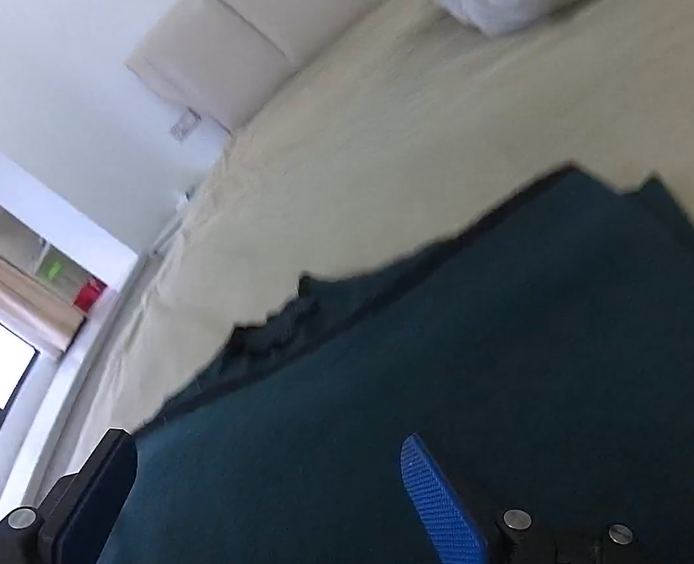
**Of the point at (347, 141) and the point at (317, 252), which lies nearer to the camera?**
The point at (317, 252)

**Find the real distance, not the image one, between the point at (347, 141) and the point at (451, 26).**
33 centimeters

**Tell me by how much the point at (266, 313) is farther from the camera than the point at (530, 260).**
15 centimeters

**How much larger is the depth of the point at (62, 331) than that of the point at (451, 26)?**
135 centimeters

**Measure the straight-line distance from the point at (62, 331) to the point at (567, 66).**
250 centimeters

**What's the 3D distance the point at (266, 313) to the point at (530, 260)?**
22 centimeters

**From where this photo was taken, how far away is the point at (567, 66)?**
26 centimeters

